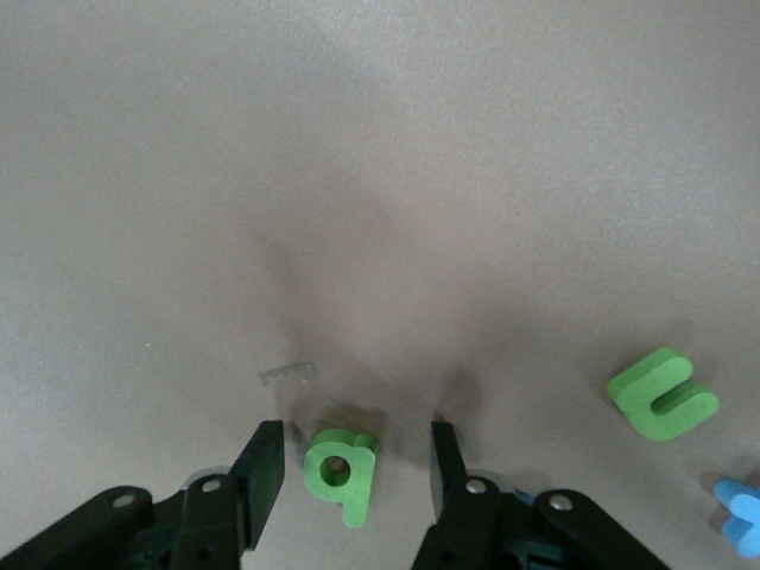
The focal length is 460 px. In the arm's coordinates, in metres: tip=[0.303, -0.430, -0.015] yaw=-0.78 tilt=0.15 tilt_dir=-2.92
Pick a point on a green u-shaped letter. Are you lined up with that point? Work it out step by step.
Green u-shaped letter: pixel (664, 393)
Where the gripper would land: (354, 464)
Error right in the picture: about 0.100 m
Error up in the picture: about 0.031 m
Picture right, in the arm's axes = (cos(yaw), sin(yaw)) = (cos(-0.78), sin(-0.78)) = (0.711, -0.703)
Picture up, in the arm's axes = (-sin(yaw), cos(yaw)) = (0.703, 0.711)
Move = error right * picture right + error up * picture up = 0.100 * (0.711, -0.703) + 0.031 * (0.703, 0.711) = (0.093, -0.048) m
New position = tip + move = (0.303, -0.430) + (0.093, -0.048) = (0.396, -0.478) m
Distance to move = sqrt(0.093^2 + (-0.048)^2) = 0.105 m
Lined up (within 0.02 m)? 0.105 >= 0.02, so no
